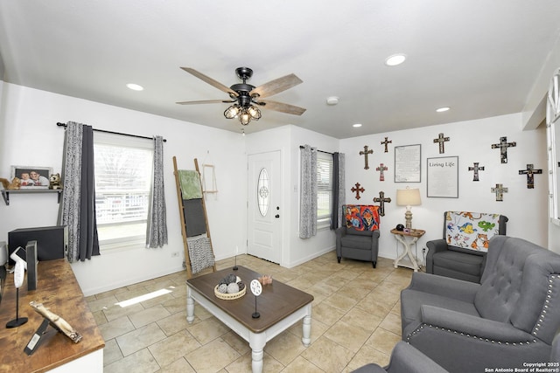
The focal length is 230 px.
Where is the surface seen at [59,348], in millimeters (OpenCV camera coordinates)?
(-1017, 745, 1061)

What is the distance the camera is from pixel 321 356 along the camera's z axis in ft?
6.39

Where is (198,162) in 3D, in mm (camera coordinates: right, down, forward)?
(-1436, -415, 4043)

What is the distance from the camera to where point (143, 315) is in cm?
253

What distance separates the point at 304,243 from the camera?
14.2ft

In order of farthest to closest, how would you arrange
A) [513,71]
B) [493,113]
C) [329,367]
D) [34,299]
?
[493,113] → [513,71] → [329,367] → [34,299]

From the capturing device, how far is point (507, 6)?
4.65 ft

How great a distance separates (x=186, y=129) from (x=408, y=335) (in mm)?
3914

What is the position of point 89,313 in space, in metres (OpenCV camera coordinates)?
(-1.12, 0.75, 1.36)

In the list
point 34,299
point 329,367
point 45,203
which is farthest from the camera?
point 45,203

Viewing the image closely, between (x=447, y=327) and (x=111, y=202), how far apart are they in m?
3.88

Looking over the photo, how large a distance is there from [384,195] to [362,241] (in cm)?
116

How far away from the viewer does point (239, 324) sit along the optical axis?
72.0 inches

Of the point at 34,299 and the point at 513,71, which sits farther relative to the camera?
the point at 513,71

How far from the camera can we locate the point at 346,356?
6.39 ft

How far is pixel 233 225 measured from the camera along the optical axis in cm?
457

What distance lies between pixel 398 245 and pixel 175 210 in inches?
163

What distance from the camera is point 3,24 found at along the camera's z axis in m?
1.60

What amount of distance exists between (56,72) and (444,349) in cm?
397

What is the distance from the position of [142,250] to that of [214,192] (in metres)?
1.44

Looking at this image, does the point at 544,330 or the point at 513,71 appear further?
the point at 513,71

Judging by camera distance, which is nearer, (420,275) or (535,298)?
(535,298)

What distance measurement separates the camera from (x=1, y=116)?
245 centimetres
